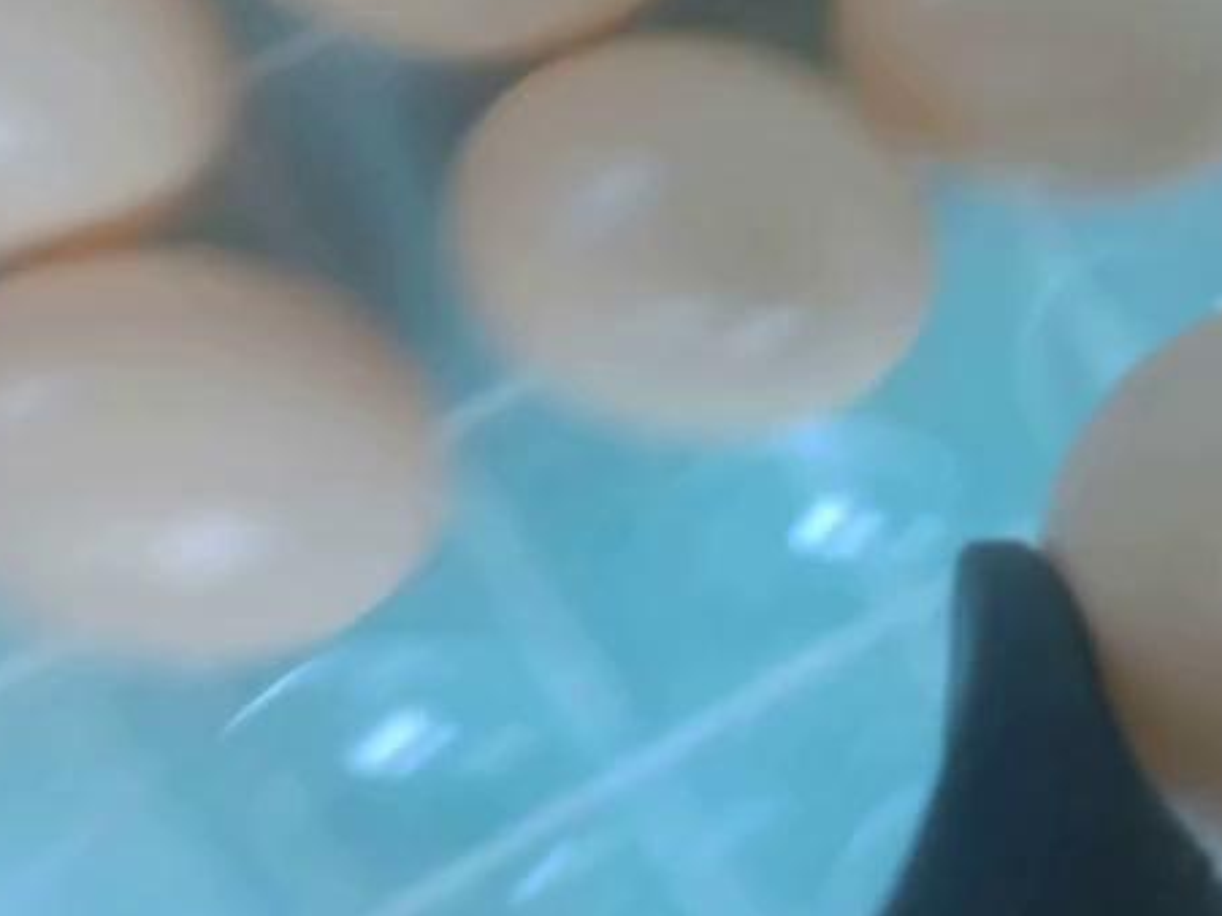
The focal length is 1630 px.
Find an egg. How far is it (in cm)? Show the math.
Position in the image: (177, 456)
Opposite edges: (156, 252), (190, 663)
Apparent size = sqrt((190 - 156)^2 + (663 - 252)^2) = 412 px
Actual size: about 4.1 cm
Depth = focal length * actual size / apparent size = 1630 * 4.1 / 412 = 16.2 cm
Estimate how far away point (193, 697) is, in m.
0.20
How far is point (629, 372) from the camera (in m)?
0.17
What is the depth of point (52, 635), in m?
0.17
